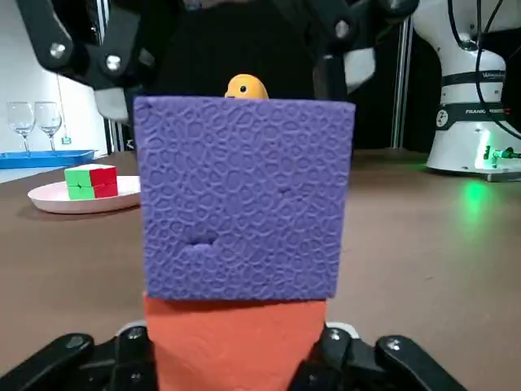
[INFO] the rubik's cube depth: 44.4 centimeters
